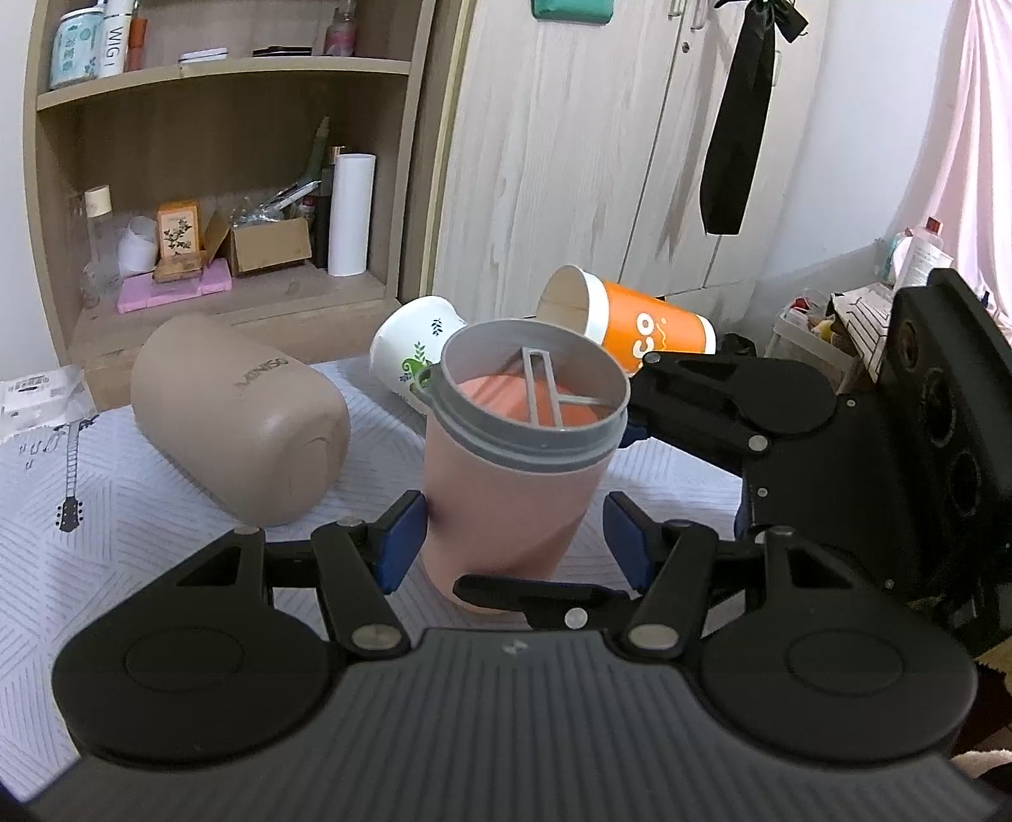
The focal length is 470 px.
Does the grey lid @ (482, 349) fail to be nearer the lens than the orange paper cup?
no
Would the orange paper cup need a longer hook than the grey lid to pull it in to the camera?
yes
